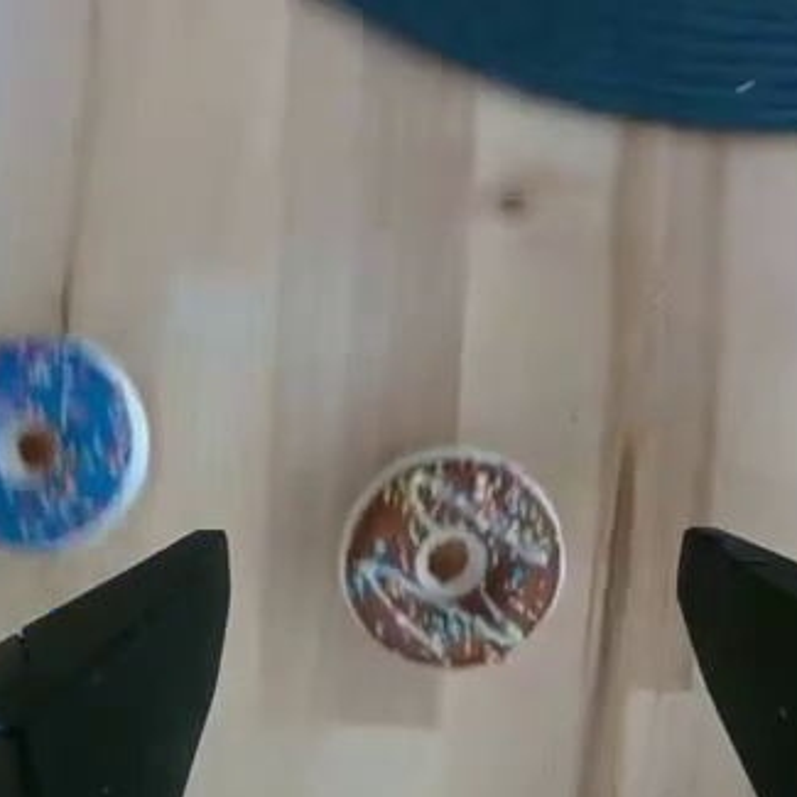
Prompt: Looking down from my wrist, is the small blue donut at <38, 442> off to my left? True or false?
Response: True

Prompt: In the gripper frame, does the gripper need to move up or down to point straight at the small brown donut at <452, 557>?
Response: Down

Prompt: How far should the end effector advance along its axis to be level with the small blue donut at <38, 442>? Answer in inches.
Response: 2.6 in

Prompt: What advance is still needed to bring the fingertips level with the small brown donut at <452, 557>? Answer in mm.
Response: 60 mm

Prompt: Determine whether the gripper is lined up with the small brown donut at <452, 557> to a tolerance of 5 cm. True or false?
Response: True

